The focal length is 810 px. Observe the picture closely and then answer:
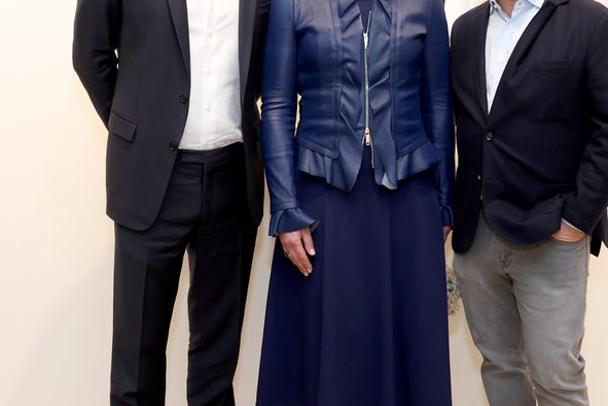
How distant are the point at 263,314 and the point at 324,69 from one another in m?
1.05

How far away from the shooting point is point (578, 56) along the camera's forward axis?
6.43ft

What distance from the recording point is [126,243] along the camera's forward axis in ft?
7.09

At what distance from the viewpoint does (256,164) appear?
220cm

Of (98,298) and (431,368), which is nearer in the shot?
(431,368)

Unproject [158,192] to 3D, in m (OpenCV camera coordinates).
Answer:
(-0.36, -0.03, 2.09)

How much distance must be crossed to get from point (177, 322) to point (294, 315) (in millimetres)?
722

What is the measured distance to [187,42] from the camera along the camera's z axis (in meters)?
2.04

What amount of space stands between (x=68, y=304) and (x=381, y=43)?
4.85 ft

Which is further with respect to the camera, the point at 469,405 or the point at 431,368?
the point at 469,405

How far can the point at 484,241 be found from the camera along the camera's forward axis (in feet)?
7.26

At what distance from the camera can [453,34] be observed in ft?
7.23

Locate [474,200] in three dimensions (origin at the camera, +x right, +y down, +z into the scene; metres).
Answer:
(0.46, -0.01, 2.16)

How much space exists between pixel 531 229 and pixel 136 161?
1.01 meters

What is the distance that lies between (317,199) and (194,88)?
0.43m

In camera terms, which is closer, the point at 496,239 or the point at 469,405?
the point at 496,239

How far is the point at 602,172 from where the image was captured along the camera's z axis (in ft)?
6.40

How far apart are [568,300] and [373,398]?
585 mm

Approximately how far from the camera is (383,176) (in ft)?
6.93

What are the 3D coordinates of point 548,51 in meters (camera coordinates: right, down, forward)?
(0.61, -0.38, 1.98)

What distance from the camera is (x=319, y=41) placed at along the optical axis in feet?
6.79
